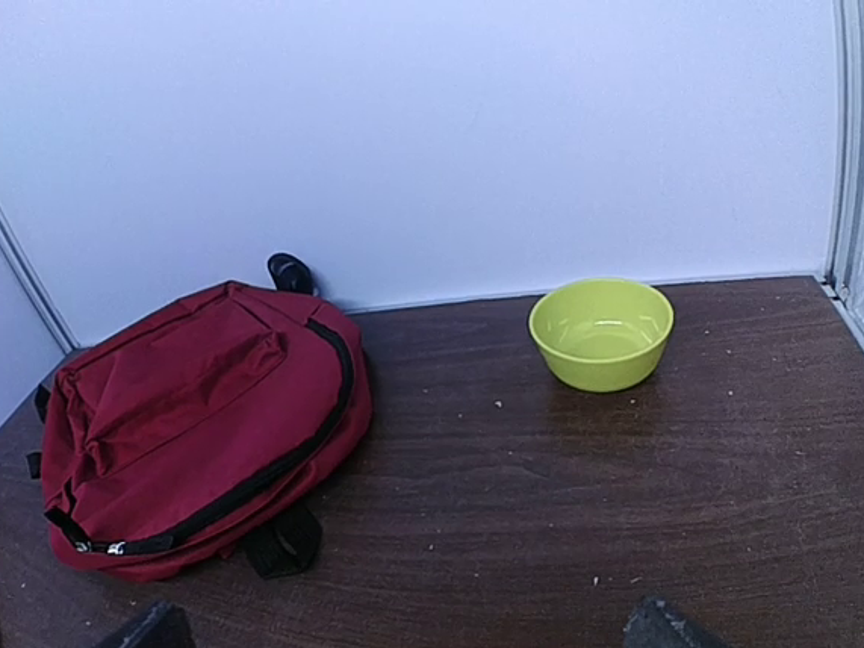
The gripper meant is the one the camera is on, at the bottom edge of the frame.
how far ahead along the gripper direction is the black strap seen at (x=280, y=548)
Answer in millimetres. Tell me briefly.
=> 195 millimeters in the pointing direction.
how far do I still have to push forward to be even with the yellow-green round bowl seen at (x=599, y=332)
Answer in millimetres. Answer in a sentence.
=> It's 324 millimeters.
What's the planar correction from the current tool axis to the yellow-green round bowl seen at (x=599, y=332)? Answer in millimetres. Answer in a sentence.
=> Move 168 millimeters right and 56 millimeters down.
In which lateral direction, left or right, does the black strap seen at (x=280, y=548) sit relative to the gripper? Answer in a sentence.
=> Pretty sure it's left.
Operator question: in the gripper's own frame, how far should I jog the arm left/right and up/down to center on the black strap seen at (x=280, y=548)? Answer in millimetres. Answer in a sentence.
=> Shift 85 millimeters left and 170 millimeters down.
